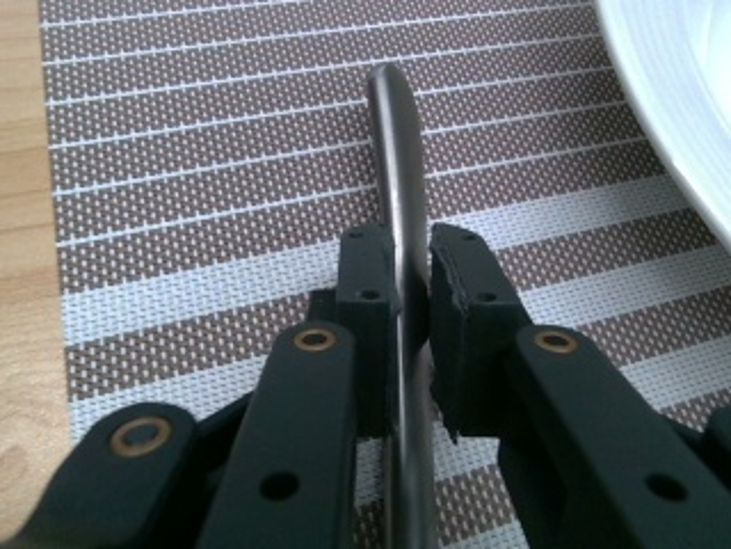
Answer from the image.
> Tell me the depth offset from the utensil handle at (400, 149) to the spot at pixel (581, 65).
Approximately 1.6 inches
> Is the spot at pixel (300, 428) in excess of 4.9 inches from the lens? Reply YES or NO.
NO
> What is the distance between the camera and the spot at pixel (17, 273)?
Approximately 4.2 inches
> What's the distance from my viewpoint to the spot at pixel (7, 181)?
Approximately 4.5 inches
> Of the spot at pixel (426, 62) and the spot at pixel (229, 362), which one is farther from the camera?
The spot at pixel (426, 62)
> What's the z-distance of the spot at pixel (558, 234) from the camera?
Approximately 4.9 inches
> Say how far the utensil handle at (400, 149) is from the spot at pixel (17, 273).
Approximately 3.4 inches
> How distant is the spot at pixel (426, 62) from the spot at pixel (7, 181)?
Approximately 4.3 inches
